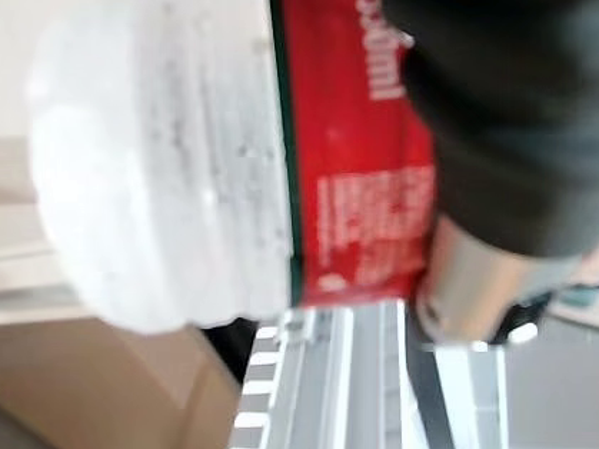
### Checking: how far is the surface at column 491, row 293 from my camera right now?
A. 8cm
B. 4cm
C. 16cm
A

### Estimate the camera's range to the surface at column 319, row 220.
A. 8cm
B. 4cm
A

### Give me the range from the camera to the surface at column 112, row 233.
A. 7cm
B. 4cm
A

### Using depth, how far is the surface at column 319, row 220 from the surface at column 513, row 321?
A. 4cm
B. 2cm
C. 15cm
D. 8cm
A

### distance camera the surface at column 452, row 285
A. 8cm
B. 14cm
A

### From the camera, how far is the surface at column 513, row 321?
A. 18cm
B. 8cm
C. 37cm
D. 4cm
B

